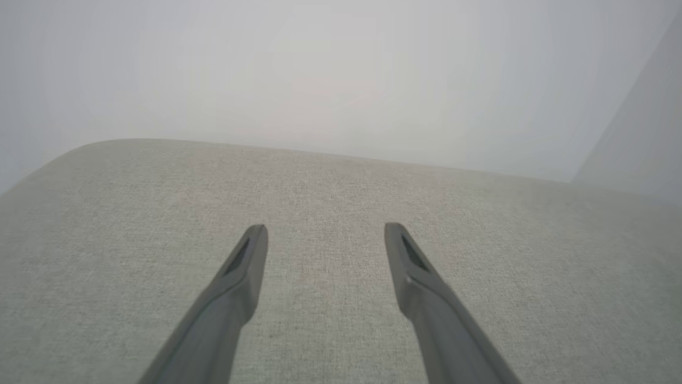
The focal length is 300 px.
Question: The spot at [558, 123] is how far from the camera (millimetres)? Roughly is fine. Answer in JSON.
Answer: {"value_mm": 655}

Question: Compute the depth of the spot at [654, 327] in camera coordinates. I need it in millimetres. Roughly is fine. Answer in JSON.
Answer: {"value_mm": 241}

Question: depth of the spot at [542, 328]
I need it in millimetres. Roughly is fine. Answer in JSON.
Answer: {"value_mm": 224}

Question: Please compare the spot at [168, 162] and the spot at [89, 2] and say which is nearer to the camera. Answer in JSON.
Answer: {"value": "spot at [168, 162]"}

Question: Measure the spot at [610, 175] to the spot at [89, 2], straight line. I need it in millimetres. Roughly is fine. Answer in JSON.
Answer: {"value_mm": 1222}

Question: Could you check which is nearer to the camera, the spot at [132, 349] or the spot at [610, 175]? Answer in JSON.
Answer: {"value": "spot at [132, 349]"}

Question: What is the direct line distance between the spot at [558, 123] and the spot at [168, 162] (millimetres)? Roughly is fine. Answer in JSON.
Answer: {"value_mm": 761}

Question: Taking depth into account, what's the distance between the spot at [542, 328] and the spot at [654, 327] (millimetres)? Roughly is fine. Answer in JSON.
Answer: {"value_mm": 116}

